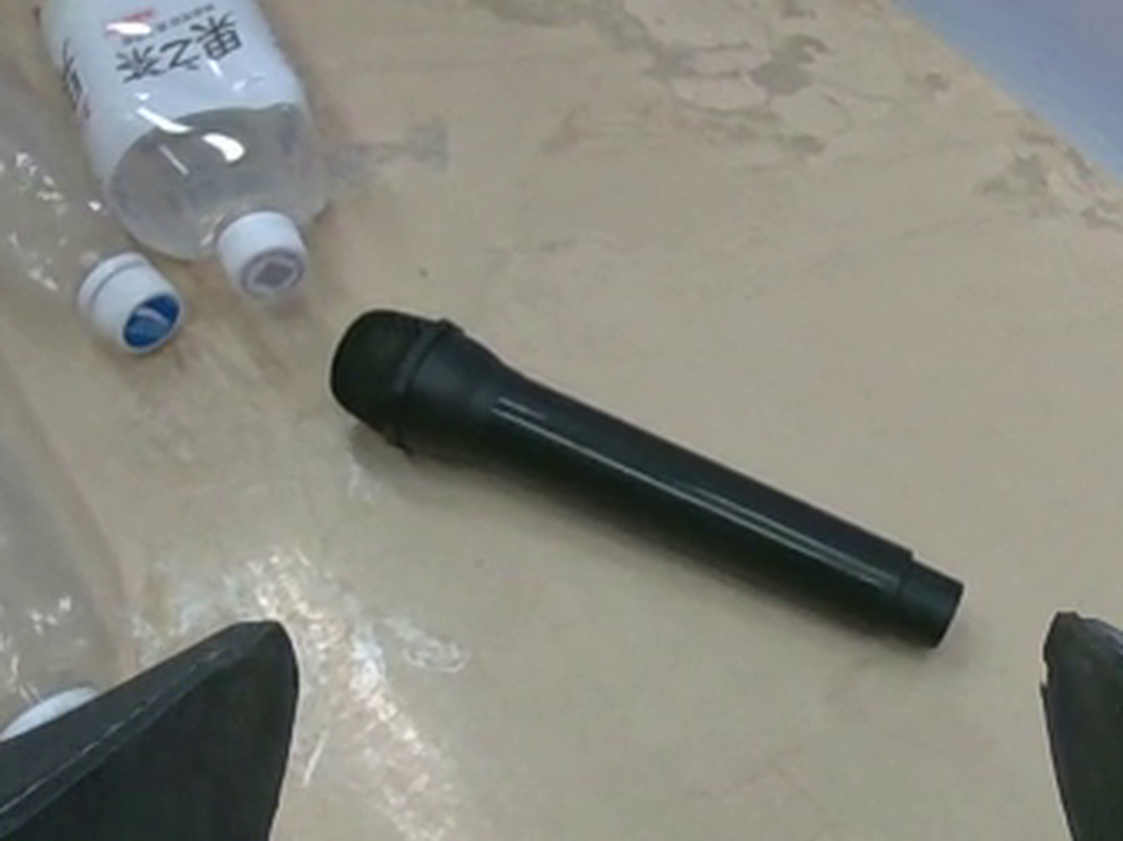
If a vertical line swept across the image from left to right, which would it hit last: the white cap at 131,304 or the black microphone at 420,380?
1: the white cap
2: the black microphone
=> 2
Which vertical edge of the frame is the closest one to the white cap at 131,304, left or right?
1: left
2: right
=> 1
